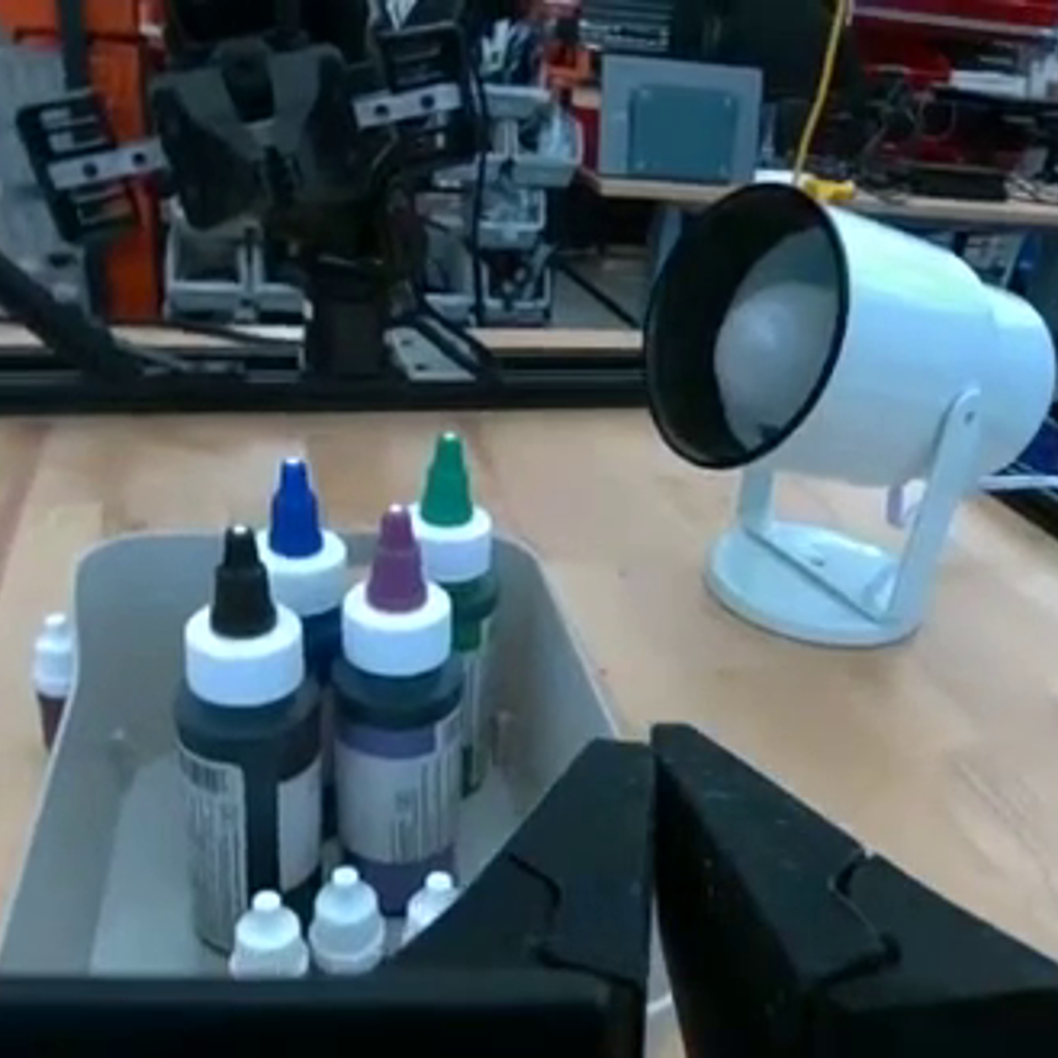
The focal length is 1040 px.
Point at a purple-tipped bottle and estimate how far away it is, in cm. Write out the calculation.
Pixel: (397, 676)
Opposite edges: (336, 710), (458, 710)
Apparent span = 458 − 336 = 122 px
Real span ≈ 3.1 cm
Distance = focal length × real span ÷ apparent span = 1040 × 3.1 ÷ 122 = 26.4 cm
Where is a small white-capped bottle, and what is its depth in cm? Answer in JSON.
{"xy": [268, 943], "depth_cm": 23.4}
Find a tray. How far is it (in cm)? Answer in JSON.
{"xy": [98, 911], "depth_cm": 28.5}
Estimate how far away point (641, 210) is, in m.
2.492
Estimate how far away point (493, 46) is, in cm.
202.2
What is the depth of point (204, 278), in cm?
212.6
